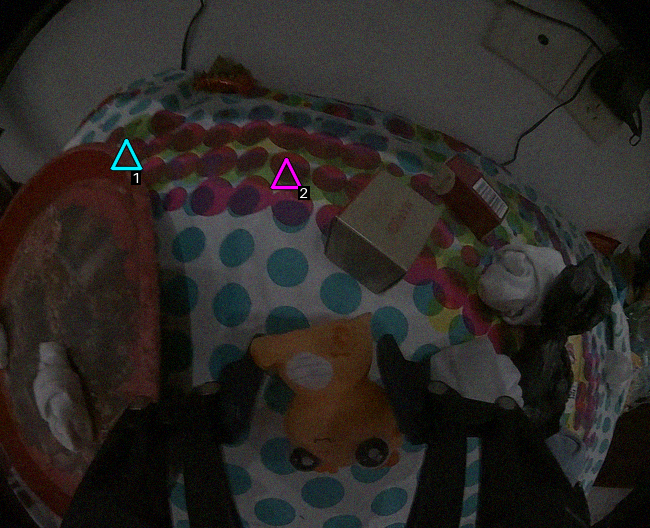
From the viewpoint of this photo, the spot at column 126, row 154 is 4.6 in away.
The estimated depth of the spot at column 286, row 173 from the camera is 6.6 in.
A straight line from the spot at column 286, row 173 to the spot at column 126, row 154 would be 4.8 in long.
